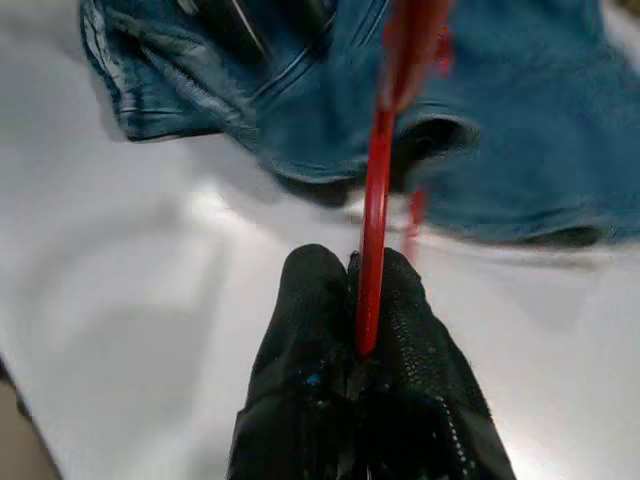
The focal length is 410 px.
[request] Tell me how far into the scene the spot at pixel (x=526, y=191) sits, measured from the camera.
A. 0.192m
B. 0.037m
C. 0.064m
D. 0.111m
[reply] A
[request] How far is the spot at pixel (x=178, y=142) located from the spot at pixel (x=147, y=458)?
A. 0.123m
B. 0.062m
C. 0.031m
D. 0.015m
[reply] A
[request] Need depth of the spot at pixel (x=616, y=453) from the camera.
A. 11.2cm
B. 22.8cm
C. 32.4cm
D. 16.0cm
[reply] D
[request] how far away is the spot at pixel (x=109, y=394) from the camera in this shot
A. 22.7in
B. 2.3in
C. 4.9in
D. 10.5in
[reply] C
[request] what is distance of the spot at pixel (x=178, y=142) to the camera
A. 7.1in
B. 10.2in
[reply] A
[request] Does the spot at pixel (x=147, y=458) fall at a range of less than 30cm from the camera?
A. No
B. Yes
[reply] B
